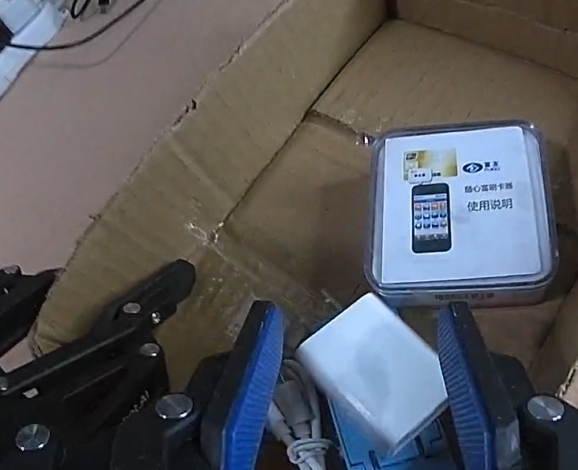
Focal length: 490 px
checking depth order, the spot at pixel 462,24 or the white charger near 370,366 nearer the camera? The nearer one is the white charger near 370,366.
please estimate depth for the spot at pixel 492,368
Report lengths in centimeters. That's 8.6 cm.
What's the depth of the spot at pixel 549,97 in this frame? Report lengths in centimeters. Maybe 20.1 cm.
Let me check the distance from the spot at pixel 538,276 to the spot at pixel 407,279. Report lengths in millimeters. Best guess: 46 mm.
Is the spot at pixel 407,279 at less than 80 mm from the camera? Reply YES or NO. NO
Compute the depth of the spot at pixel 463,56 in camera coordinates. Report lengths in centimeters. Looks like 22.9 cm.
